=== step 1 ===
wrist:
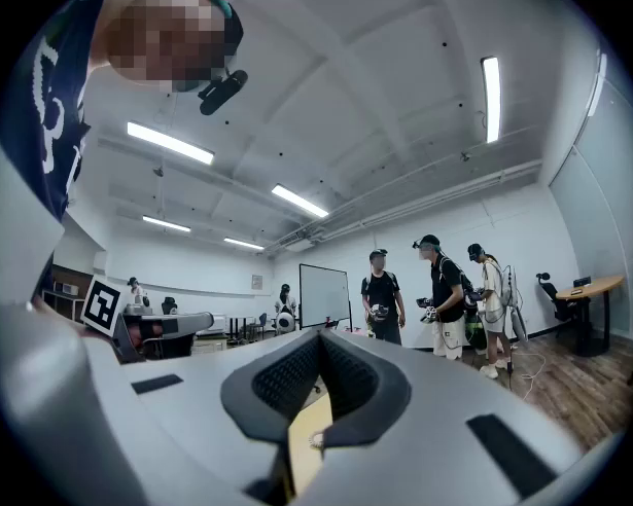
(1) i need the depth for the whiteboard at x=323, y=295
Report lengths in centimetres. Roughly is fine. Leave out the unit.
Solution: 254
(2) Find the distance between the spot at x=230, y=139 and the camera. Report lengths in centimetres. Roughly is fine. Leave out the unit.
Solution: 231
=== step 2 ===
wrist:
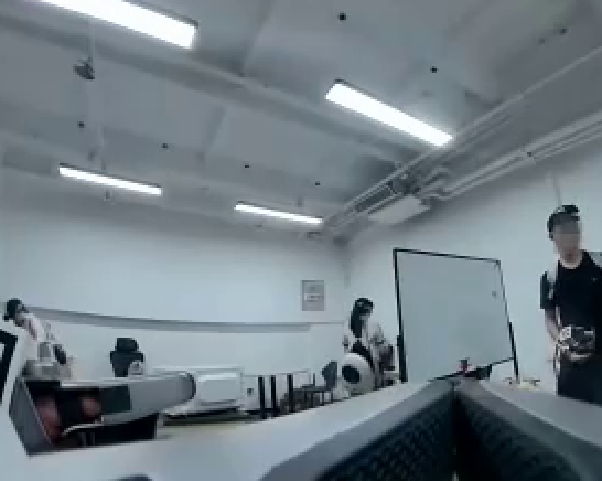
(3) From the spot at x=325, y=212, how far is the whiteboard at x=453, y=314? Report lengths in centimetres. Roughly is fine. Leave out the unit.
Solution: 393
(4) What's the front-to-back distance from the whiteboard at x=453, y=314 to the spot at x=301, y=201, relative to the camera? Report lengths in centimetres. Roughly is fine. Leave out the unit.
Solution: 358
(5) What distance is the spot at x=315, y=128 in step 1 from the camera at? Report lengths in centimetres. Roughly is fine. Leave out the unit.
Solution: 231
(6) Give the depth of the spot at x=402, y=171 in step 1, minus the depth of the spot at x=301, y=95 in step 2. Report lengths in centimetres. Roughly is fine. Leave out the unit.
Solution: -74
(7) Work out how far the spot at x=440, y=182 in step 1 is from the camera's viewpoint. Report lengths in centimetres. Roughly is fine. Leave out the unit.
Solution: 283
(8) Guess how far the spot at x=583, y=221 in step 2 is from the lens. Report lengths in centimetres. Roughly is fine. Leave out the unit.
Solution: 257
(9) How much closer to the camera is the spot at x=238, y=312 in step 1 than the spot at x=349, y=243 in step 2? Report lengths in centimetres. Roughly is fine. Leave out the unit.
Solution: 177
